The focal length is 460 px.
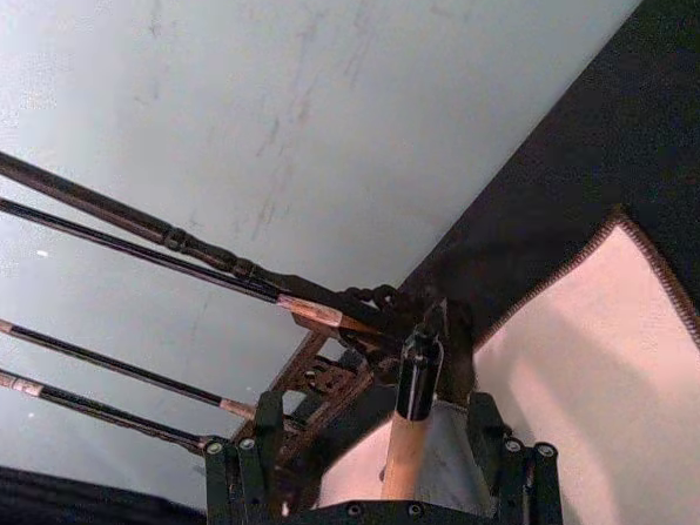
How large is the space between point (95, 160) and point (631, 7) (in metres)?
0.438

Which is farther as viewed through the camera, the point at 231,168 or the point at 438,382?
the point at 231,168

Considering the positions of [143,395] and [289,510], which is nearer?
[289,510]

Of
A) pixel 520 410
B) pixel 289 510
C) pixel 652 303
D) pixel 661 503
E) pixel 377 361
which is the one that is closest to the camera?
pixel 661 503

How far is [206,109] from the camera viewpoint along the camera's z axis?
14.79 inches

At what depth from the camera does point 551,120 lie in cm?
33.4

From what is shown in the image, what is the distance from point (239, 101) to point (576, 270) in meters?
0.277

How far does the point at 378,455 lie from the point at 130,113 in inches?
13.71

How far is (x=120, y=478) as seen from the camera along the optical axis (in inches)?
36.41

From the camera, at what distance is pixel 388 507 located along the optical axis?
99 mm

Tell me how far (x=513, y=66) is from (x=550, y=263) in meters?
0.154

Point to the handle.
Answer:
[403,449]

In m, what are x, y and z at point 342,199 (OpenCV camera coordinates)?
(-0.007, -0.058, 0.424)

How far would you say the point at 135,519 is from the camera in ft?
3.100

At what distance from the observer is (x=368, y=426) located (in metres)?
0.411

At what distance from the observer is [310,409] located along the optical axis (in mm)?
382

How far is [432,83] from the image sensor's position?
346 millimetres

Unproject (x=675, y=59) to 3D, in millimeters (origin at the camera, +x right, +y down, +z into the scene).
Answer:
(174, -108, 242)
